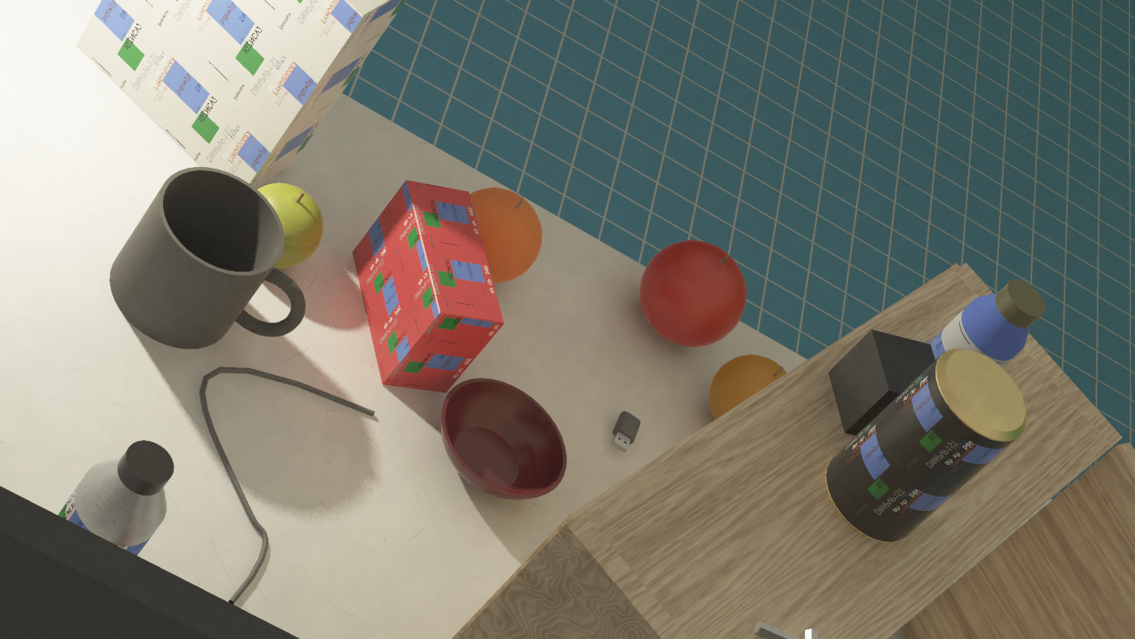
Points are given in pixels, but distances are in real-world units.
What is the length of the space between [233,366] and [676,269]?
0.382 m

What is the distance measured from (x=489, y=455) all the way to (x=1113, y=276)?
78.05 inches

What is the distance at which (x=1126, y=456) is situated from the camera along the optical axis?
168.4 centimetres

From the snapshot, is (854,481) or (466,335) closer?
(854,481)

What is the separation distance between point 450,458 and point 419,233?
0.524 ft

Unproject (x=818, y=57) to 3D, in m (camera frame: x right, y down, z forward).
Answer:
(0.358, -0.373, 3.456)

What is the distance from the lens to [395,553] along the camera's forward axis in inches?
64.36

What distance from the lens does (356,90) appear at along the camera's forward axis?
288.6 cm

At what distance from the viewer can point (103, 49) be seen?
69.18 inches

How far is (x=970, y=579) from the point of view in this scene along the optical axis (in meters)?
1.796

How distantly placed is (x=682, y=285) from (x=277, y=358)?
1.129ft

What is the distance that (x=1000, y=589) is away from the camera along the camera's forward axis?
5.826 feet

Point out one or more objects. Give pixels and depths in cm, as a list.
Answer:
- bowl (502, 439): 174.7 cm

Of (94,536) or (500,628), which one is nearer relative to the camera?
(94,536)

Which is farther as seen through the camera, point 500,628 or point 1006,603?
point 1006,603

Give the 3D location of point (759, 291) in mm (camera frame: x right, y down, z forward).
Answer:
(242, -35, 3059)

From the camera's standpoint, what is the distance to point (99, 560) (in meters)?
0.966

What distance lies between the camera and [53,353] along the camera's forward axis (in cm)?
158.5
